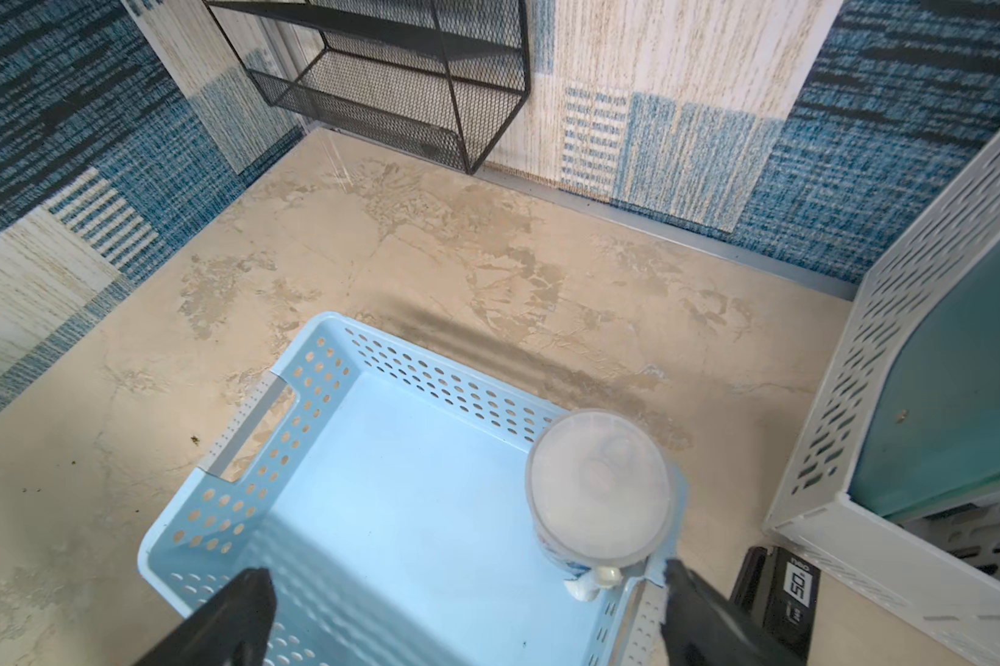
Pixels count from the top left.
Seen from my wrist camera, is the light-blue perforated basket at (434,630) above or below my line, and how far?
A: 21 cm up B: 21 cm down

B

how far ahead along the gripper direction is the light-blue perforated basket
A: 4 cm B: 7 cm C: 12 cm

C

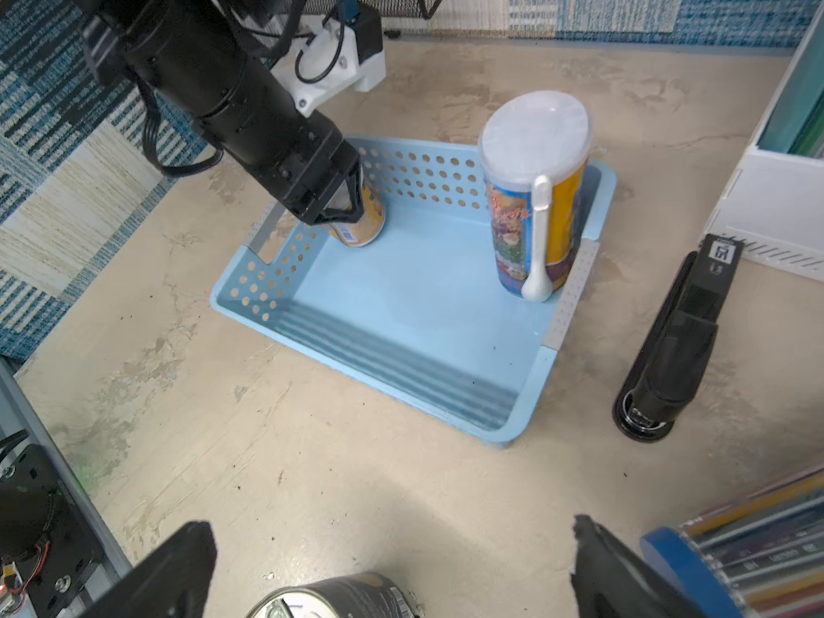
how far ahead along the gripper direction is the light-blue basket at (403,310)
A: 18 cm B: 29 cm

B

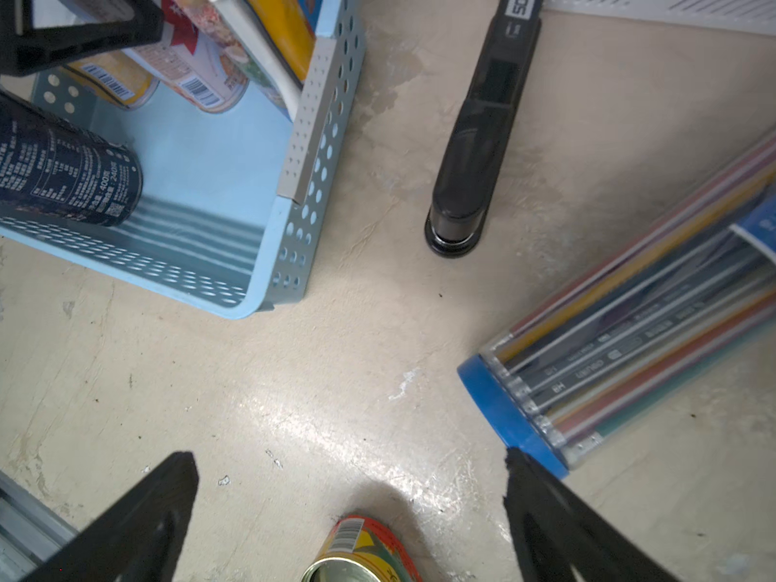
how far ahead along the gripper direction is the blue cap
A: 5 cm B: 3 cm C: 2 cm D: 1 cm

A

